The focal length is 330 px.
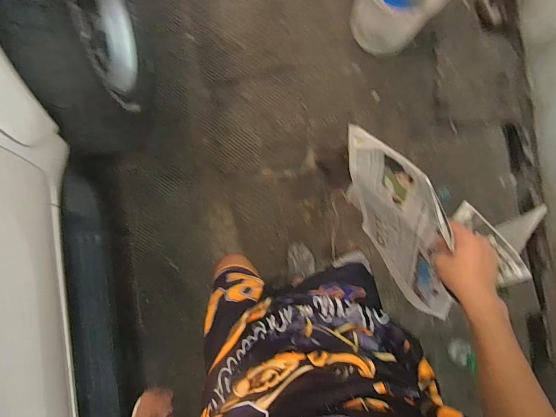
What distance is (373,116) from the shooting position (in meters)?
1.454

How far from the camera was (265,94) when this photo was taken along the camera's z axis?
1.468 metres

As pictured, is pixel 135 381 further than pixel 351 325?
Yes

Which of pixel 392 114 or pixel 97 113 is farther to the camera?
pixel 392 114

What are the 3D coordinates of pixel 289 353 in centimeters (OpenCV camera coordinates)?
(1.5, 18.4, 41.2)

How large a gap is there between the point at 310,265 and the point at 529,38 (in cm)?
124.8

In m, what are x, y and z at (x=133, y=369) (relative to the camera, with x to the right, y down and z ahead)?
(-0.590, 0.659, 1.309)

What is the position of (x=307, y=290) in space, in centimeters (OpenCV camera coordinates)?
(5.7, 16.3, 65.1)

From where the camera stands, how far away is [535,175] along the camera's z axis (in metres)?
1.399

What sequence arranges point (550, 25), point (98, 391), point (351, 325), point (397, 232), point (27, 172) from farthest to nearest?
point (550, 25) → point (98, 391) → point (27, 172) → point (397, 232) → point (351, 325)

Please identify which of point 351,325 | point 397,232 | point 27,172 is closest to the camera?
point 351,325

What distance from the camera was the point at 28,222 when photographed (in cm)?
73.4

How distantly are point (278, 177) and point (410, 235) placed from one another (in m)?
0.900

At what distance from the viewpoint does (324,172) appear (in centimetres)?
144.4

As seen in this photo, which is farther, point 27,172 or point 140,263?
point 140,263

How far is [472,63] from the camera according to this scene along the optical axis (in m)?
1.424

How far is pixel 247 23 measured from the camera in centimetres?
148.0

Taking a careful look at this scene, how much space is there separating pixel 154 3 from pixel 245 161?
75.1 cm

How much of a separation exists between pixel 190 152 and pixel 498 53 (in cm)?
134.1

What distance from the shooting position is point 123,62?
1.288 meters

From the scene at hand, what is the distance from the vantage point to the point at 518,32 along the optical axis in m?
1.415

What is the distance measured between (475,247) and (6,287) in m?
0.877

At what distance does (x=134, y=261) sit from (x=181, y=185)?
15.01 inches
